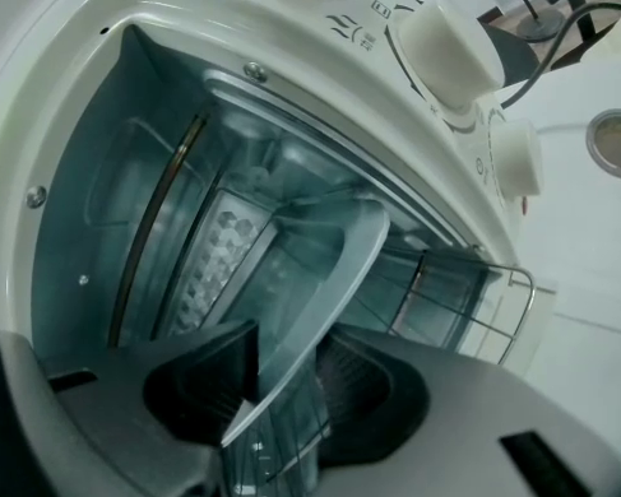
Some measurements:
From the camera, how far is the surface at [121, 196], in metres? Tell me briefly.
The depth of the surface at [121, 196] is 0.066 m.

Given the surface at [180, 309] and the surface at [384, 305], return the one farther from the camera. Use a full sentence.
Looking at the surface at [180, 309] and the surface at [384, 305], the one further back is the surface at [180, 309].

In terms of distance to the camera, which is greater: the surface at [165, 287] or the surface at [333, 172]? Use a full sentence.
Looking at the surface at [165, 287] and the surface at [333, 172], the one further back is the surface at [165, 287].

Find the depth of the surface at [217, 112]. Use metres. Use a full sentence.
From the viewpoint of this photo, the surface at [217, 112] is 0.061 m away.

